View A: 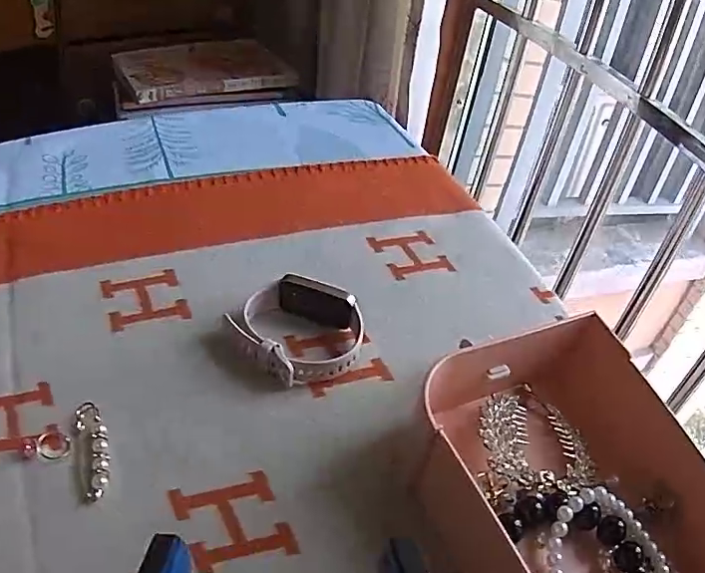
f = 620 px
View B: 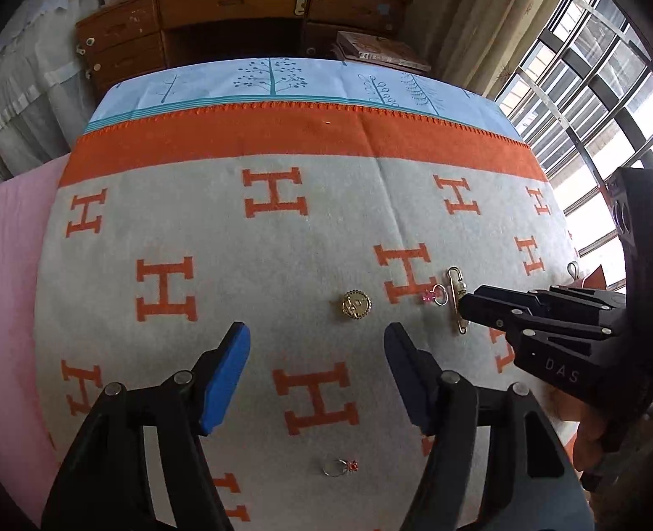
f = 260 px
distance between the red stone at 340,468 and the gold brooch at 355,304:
0.115 meters.
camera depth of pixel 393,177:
0.214 meters.
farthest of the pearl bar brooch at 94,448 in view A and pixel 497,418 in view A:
Pixel 497,418 in view A.
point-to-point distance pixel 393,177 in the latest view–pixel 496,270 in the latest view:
0.131 meters.
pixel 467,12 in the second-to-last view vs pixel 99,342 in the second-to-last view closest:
Pixel 99,342 in the second-to-last view.
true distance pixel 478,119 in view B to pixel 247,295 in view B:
0.398 meters.
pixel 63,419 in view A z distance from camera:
0.273 meters.
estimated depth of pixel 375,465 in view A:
0.285 meters.
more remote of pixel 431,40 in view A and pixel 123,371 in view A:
Pixel 431,40 in view A.
